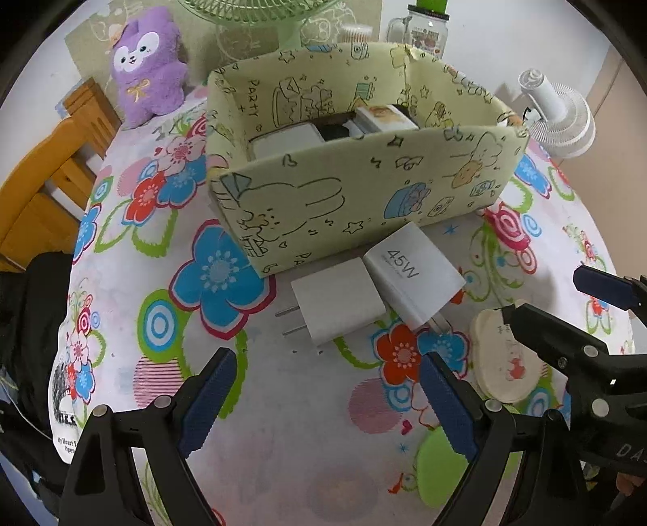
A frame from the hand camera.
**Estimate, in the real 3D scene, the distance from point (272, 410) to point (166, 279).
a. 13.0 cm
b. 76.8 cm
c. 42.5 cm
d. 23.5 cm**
a. 13.0 cm

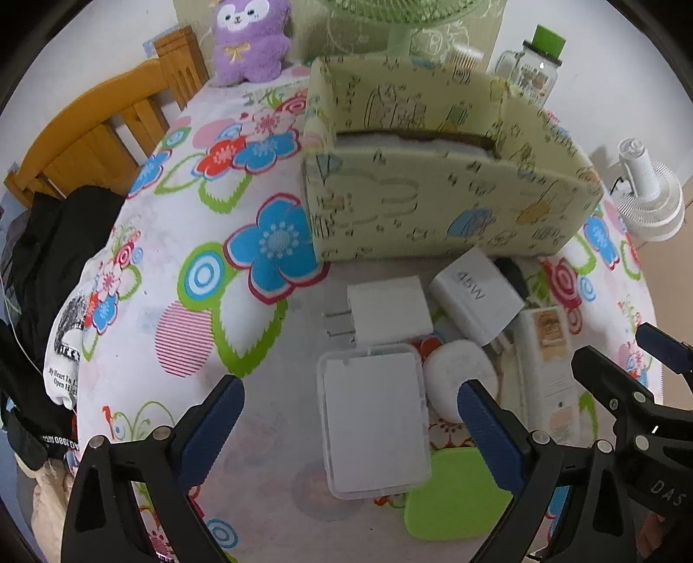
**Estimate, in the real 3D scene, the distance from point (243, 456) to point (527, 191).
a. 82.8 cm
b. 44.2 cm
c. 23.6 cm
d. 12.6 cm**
c. 23.6 cm

